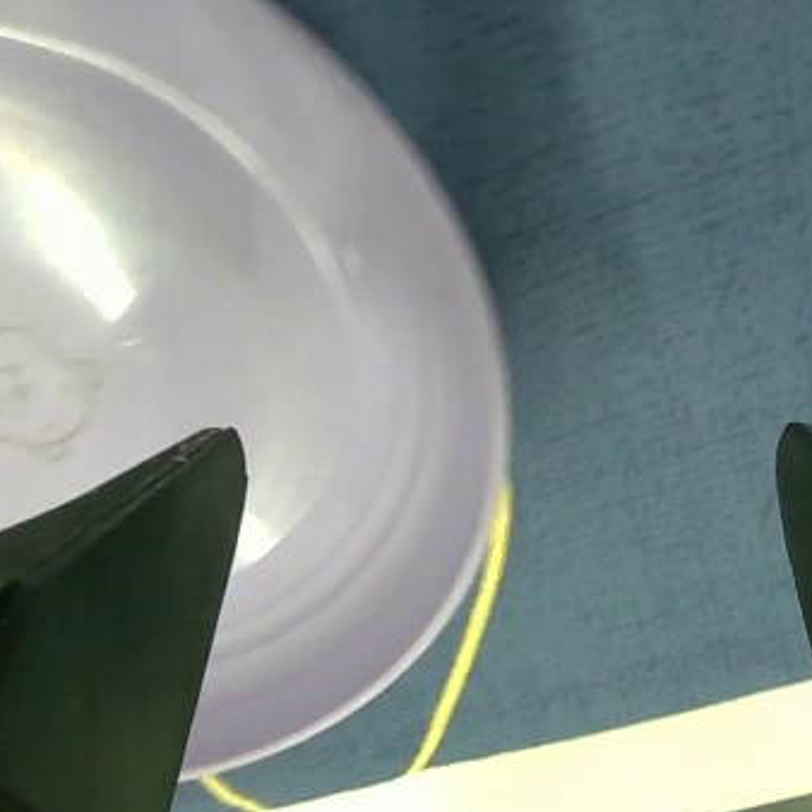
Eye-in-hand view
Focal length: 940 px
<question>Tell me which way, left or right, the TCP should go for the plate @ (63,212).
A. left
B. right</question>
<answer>A.</answer>
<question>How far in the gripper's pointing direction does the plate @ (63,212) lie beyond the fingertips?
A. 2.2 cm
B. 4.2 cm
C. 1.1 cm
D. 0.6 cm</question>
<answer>B.</answer>
